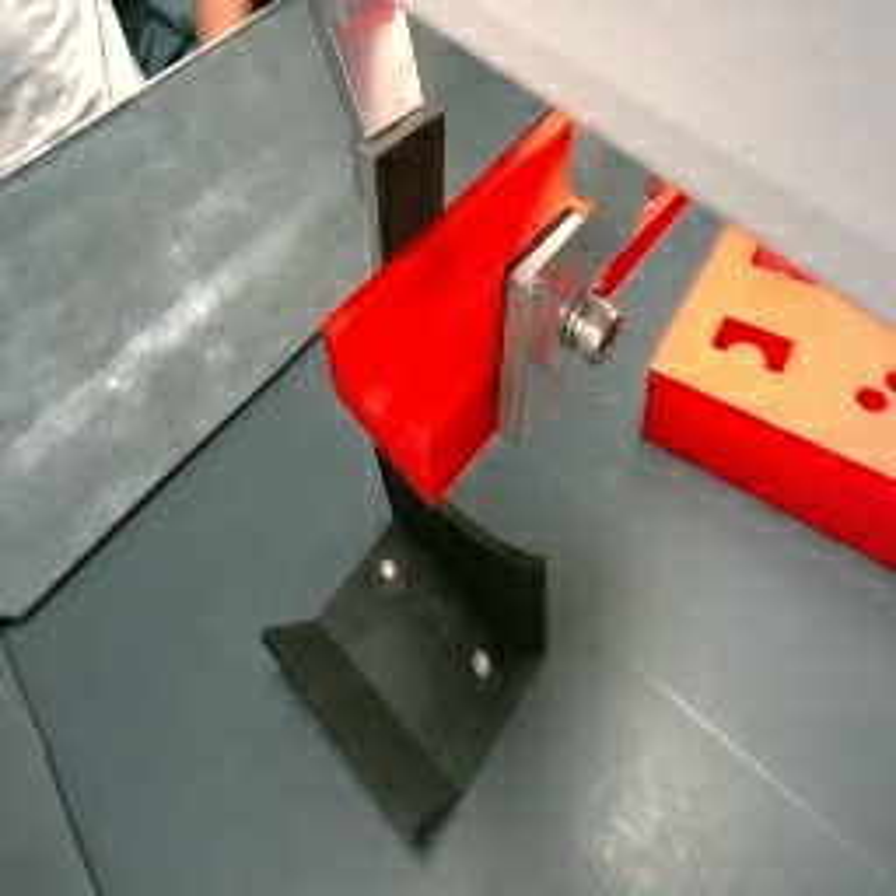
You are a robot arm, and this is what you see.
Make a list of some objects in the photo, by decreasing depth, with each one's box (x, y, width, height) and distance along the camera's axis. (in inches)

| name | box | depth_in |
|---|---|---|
| gray metal panel | [0, 4, 364, 612] | 17.4 |
| red foam block | [644, 228, 252, 339] | 12.6 |
| gray metal panel | [10, 210, 886, 686] | 11.1 |

